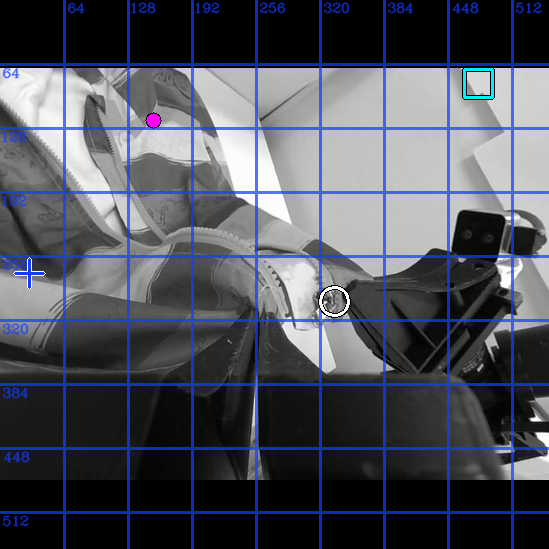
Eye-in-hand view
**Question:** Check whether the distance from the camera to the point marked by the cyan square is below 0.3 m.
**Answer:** no

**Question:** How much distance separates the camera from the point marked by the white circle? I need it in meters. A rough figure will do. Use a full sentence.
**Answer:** The range from the camera to the point marked by the white circle is 0.19 m.

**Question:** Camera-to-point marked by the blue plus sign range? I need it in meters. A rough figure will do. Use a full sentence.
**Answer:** From the lens, the point marked by the blue plus sign is about 0.27 m away.

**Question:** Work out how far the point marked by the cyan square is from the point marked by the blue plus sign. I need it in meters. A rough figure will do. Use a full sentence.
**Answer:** The point marked by the blue plus sign lies at a distance from the point marked by the cyan square of about 0.82 m.

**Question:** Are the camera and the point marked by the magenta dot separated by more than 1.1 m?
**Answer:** no

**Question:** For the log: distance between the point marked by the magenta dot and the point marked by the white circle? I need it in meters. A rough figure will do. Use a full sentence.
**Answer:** The point marked by the magenta dot and the point marked by the white circle are 0.41 m apart.

